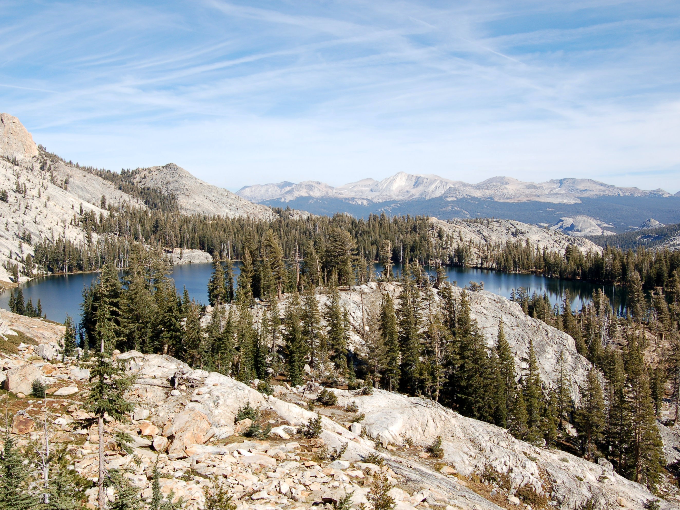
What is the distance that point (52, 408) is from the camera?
2534 cm

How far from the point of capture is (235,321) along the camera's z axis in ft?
194

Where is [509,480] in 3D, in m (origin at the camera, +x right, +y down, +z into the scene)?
(14.41, 19.30, 34.41)

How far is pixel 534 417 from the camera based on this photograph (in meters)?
55.3

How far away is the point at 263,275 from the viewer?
254 ft

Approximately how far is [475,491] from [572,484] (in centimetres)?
1430

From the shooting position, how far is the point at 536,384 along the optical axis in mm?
60101

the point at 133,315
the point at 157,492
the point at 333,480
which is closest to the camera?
the point at 157,492

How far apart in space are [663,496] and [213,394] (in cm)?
5527

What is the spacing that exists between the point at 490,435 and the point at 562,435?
31.2 meters

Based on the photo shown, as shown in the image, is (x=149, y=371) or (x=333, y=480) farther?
(x=149, y=371)

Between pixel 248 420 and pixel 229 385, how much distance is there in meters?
5.45

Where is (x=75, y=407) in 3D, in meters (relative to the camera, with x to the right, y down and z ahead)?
(-17.16, 9.91, 25.58)

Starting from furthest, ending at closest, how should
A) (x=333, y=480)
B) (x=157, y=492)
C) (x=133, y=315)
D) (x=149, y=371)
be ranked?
(x=133, y=315) > (x=149, y=371) > (x=333, y=480) > (x=157, y=492)

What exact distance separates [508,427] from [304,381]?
27479 mm

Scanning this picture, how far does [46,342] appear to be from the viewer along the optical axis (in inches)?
1850

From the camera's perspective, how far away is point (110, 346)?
15.6 m

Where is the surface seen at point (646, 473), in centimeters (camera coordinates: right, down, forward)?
(4097, 2942, 5439)

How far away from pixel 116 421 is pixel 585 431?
61.6 metres

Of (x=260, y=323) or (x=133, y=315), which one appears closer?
(x=133, y=315)

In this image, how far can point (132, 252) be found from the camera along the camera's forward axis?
7124 cm

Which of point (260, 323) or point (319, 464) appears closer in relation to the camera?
point (319, 464)

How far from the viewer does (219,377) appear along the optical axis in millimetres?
34649
